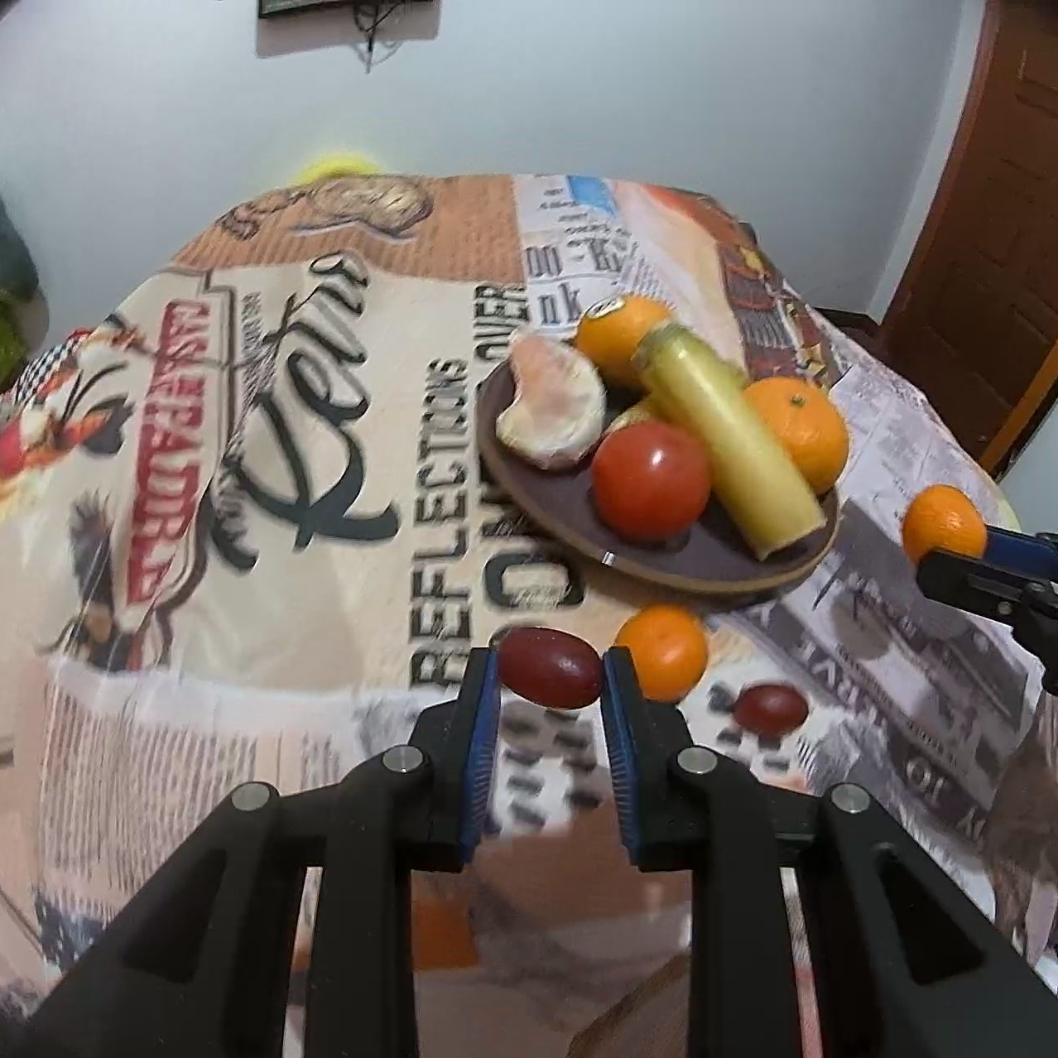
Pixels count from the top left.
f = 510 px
how wide would u say the tomato is
Report lengths in cm. Roughly is fine. Answer "NOT_FOUND" if you can't see it.
5 cm
Where in the image do you see a brown plate, and how far from the camera (in cm)? Answer "NOT_FOUND" if you can't see it.
[684, 564], 20 cm
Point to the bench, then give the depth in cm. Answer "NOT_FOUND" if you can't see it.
NOT_FOUND
Where in the image do you see a dark red grape, and how far from the camera (in cm)? Answer "NOT_FOUND" if you can't see it.
[550, 666], 11 cm
